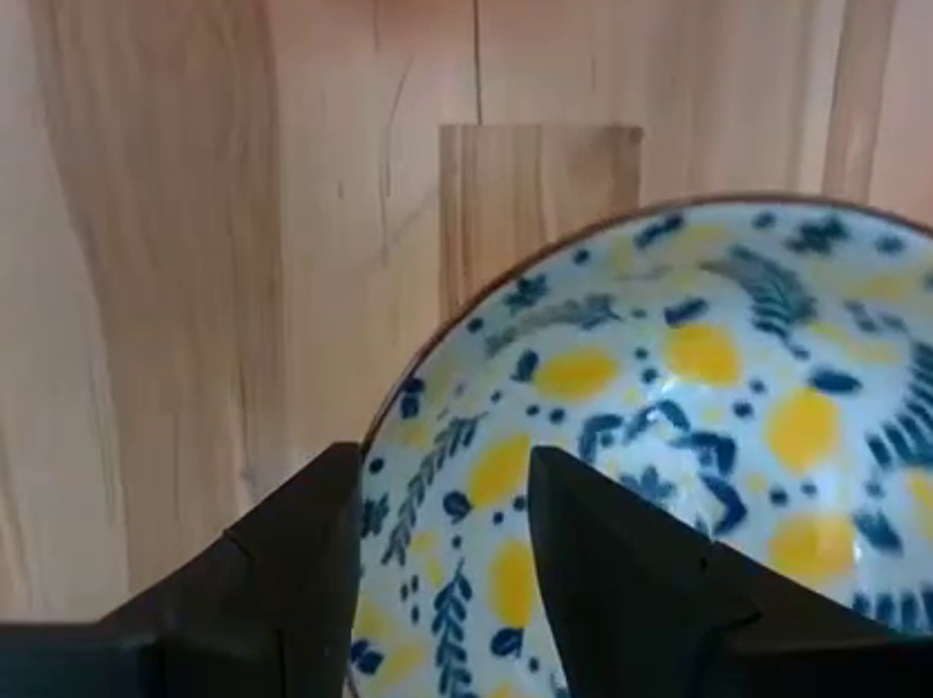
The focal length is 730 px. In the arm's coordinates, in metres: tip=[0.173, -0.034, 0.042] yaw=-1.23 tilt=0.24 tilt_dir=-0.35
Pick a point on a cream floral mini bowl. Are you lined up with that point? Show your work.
Cream floral mini bowl: pixel (786, 361)
Spot straight below the gripper: (431, 446)
Gap right in the picture ≈ 0.070 m
Gap up in the picture ≈ 0.013 m
Picture right, in the arm's axes = (cos(yaw), sin(yaw)) = (cos(-1.23), sin(-1.23)) = (0.334, -0.942)
Picture up, in the arm's axes = (-sin(yaw), cos(yaw)) = (0.942, 0.334)
Move = gap right × picture right + gap up × picture up = 0.070 × (0.334, -0.942) + 0.013 × (0.942, 0.334) = (0.036, -0.062) m
New position = tip + move = (0.173, -0.034) + (0.036, -0.062) = (0.209, -0.096) m
Length of the move = √(0.036² + (-0.062)²) = 0.072 m
Lined up (within 0.02 m)? 0.072 ≥ 0.02, so no
